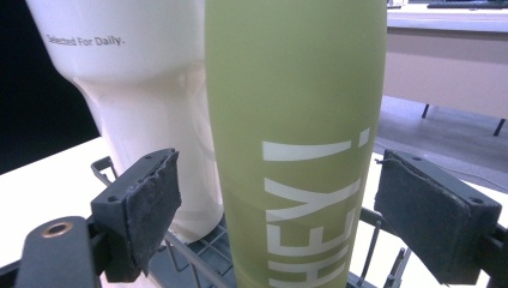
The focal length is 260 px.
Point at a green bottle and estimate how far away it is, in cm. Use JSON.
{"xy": [295, 51], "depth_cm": 5.8}
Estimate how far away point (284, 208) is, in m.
0.098
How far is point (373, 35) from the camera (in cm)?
6.7
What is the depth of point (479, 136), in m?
1.642
